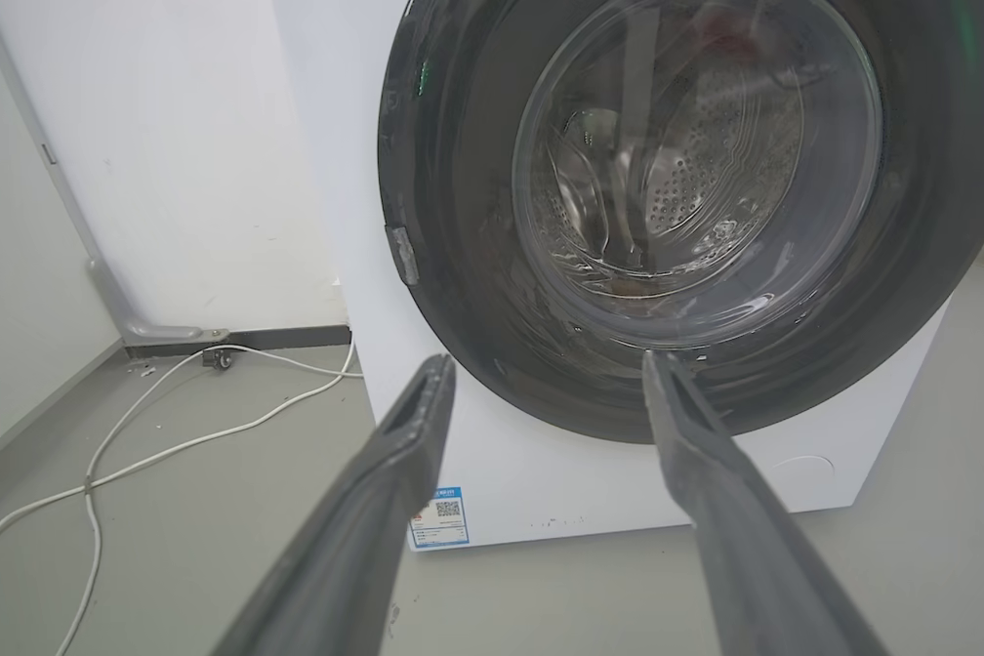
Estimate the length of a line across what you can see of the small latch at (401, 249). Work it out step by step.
True size ≈ 4.9 cm
Opposite edges: (394, 225), (413, 285)
Size in the image = √((413 - 394)² + (285 - 225)²) = 63 px
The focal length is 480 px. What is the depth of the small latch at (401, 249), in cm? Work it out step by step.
Depth = focal length · true size / size in the image = 480 · 4.9 / 63 = 37.3 cm
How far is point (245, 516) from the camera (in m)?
0.737
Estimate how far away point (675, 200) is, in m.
0.479
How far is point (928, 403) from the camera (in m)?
0.924
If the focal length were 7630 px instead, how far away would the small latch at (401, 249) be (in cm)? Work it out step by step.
Depth = focal length · true size / size in the image = 7630 · 4.9 / 63 = 593.4 cm
